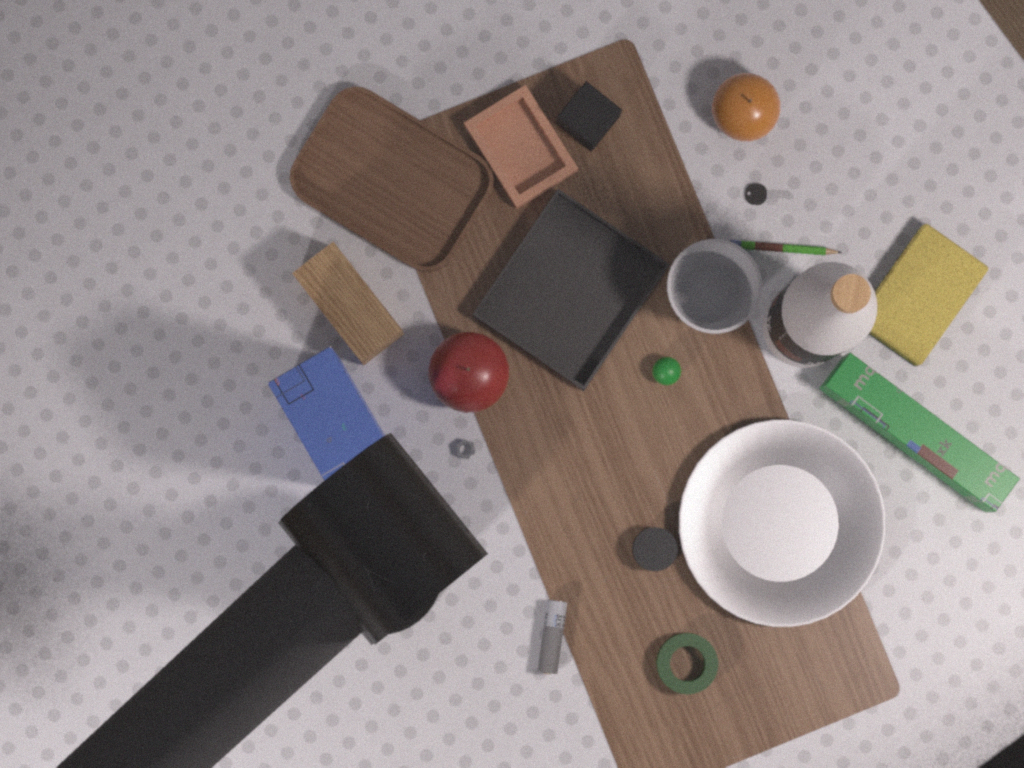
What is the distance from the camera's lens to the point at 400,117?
228.5 centimetres

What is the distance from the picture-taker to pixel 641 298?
2.28m

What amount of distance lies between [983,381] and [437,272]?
0.51 meters

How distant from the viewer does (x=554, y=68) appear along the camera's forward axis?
2.29m

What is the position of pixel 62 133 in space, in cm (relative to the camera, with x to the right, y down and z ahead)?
(-41.1, -22.9, 228.5)

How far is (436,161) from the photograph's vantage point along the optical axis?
7.489 ft

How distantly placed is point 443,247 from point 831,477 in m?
0.41

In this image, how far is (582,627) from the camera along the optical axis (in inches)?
88.95

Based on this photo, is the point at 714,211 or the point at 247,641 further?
the point at 714,211

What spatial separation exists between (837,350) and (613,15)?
41.4cm

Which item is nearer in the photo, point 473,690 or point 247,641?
point 247,641

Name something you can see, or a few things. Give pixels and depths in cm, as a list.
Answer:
- cup (714, 286): 227.7 cm
- ball (666, 371): 224.9 cm

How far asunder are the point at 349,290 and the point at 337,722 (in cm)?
39.0

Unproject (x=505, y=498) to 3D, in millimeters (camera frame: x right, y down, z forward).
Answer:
(-6, 104, 2267)

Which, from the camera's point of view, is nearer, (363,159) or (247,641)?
(247,641)

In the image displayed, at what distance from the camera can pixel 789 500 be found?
2.27 meters

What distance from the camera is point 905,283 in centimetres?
225.8

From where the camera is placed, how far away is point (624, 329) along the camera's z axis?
7.410ft
